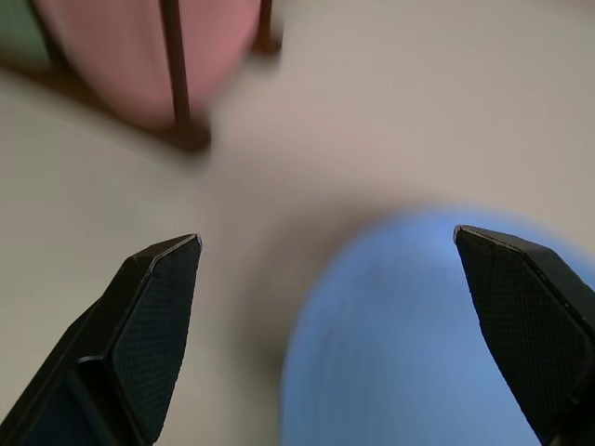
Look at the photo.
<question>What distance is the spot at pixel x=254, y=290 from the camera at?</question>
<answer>The estimated depth of the spot at pixel x=254, y=290 from the camera is 187 mm.</answer>
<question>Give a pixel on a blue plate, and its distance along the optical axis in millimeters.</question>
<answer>x=410, y=353, 171 mm</answer>
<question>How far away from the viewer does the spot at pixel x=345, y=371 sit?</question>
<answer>Looking through the camera, the spot at pixel x=345, y=371 is about 161 mm away.</answer>
